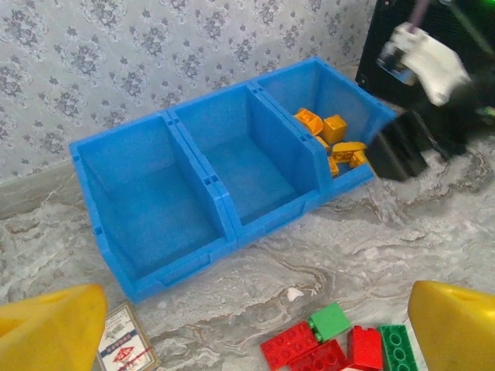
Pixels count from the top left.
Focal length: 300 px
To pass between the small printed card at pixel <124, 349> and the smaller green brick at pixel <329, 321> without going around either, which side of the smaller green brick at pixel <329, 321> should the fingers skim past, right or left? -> left
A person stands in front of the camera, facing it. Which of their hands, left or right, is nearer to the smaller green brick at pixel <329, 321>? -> left
